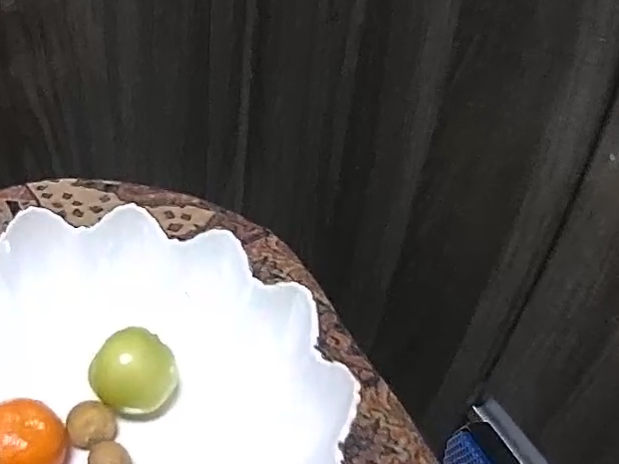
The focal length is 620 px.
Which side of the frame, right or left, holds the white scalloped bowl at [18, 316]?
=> Left.
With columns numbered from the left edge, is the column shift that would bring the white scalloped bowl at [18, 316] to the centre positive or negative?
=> Positive.
